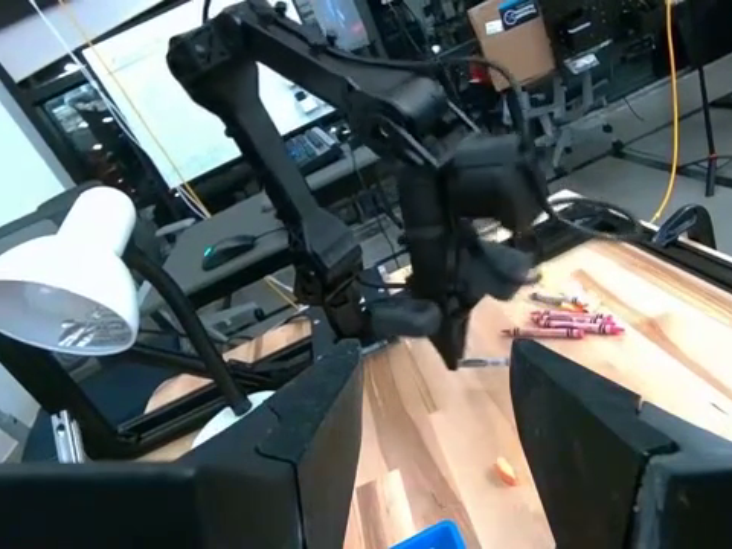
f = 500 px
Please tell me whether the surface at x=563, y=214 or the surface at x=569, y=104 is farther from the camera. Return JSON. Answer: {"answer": "surface at x=569, y=104"}
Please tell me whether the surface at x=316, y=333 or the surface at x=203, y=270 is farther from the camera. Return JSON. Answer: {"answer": "surface at x=203, y=270"}
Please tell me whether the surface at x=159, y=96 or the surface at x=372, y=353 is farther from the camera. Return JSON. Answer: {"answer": "surface at x=159, y=96"}
